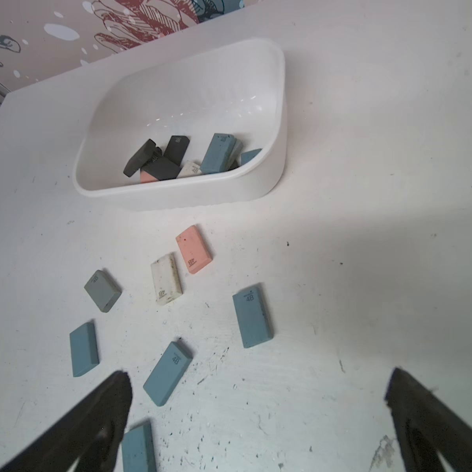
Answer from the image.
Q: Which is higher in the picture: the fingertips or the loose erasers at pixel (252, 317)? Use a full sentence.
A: In the picture, the loose erasers at pixel (252, 317) appears higher than the fingertips.
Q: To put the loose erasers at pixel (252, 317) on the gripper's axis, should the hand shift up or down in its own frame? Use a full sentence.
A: In the end effector's frame, the vertical direction toward the loose erasers at pixel (252, 317) is down.
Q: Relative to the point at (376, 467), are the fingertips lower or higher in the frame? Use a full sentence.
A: The fingertips are higher in the frame.
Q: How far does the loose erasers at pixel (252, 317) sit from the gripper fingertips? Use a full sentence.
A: The straight-line distance between the gripper tips and the loose erasers at pixel (252, 317) is 13.8 centimetres.
